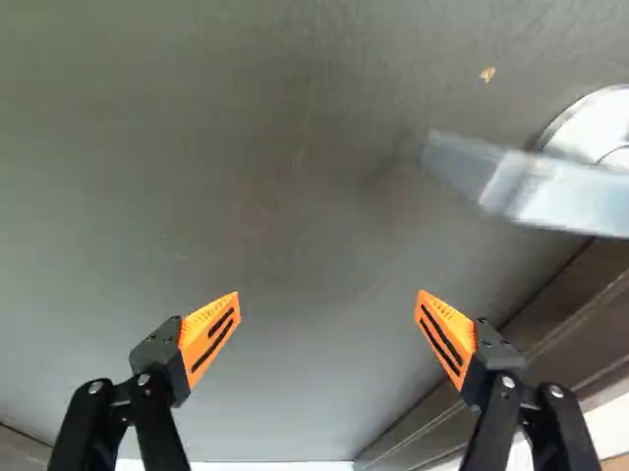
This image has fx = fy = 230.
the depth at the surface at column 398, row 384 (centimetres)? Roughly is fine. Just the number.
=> 37
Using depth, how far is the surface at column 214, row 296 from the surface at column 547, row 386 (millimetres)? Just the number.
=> 246
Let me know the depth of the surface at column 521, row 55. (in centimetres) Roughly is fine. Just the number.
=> 12
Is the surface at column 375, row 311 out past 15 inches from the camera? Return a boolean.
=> false
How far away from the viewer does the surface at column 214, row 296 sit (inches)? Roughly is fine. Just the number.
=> 9
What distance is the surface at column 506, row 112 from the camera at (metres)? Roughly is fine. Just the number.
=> 0.13
